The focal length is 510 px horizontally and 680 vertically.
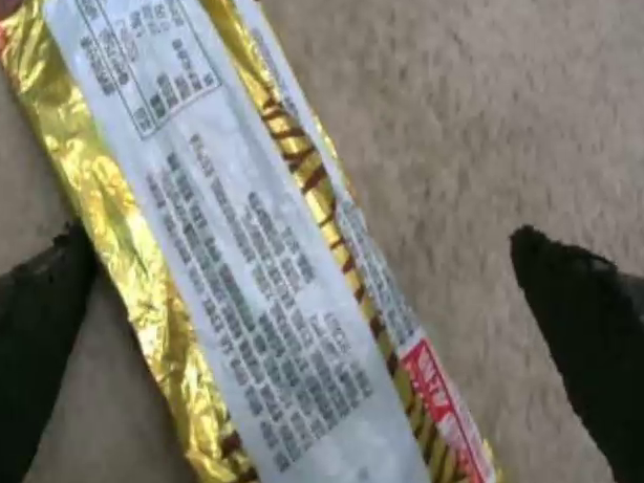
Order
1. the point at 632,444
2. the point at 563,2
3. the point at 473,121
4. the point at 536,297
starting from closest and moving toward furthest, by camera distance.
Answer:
the point at 632,444 → the point at 536,297 → the point at 473,121 → the point at 563,2

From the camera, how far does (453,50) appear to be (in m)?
0.151

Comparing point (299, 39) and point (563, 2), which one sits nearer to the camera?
point (299, 39)

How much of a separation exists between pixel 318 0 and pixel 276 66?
0.026 metres

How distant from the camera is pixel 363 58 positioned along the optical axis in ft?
0.445

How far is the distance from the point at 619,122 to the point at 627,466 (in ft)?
0.362

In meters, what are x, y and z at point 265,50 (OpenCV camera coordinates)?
(-0.013, -0.033, 0.116)

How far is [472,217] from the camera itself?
0.457ft

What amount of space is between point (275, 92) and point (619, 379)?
79 mm

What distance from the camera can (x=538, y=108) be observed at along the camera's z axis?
0.532ft

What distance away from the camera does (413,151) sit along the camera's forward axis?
0.445ft

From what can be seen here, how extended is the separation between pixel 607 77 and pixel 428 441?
0.125 metres

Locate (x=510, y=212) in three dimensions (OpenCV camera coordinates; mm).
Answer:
(51, -6, 146)

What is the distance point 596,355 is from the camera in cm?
10.2

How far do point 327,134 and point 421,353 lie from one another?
0.044 metres

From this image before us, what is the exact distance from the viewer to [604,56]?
184mm

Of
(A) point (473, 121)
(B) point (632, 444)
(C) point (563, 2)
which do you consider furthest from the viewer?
(C) point (563, 2)

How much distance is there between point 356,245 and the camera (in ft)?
0.363

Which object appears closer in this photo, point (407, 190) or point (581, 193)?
point (407, 190)

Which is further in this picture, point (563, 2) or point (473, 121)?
point (563, 2)

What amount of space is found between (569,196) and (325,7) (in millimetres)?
84

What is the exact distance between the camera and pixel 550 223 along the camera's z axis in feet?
0.499

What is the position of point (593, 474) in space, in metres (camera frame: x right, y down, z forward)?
(0.069, 0.045, 0.138)
